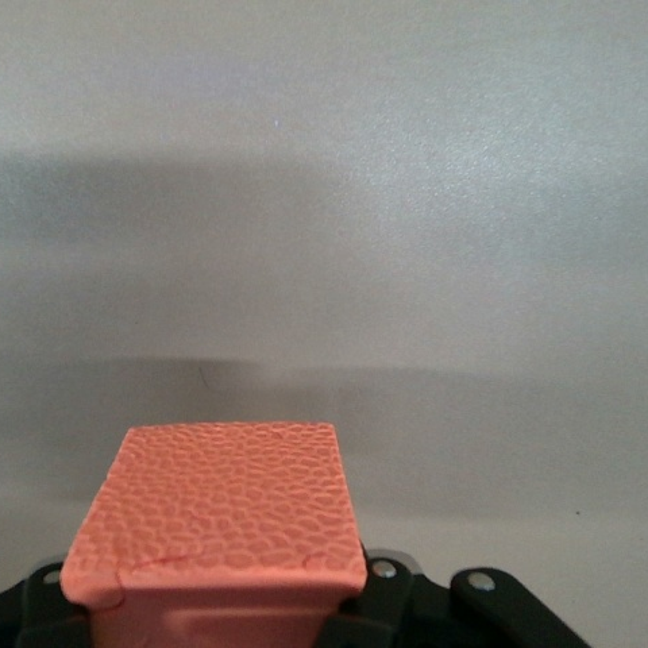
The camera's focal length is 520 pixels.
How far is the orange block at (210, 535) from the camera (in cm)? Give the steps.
Actual size ≈ 5.7 cm
Endpoints: (77, 535), (357, 535)
Size in the image = 357 - 77 = 280 px
Distance from the camera = focal length * actual size / size in the image = 520 * 5.7 / 280 = 10.6 cm
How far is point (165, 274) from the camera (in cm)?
21.3
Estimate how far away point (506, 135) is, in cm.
19.4
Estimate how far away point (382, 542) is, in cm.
24.2
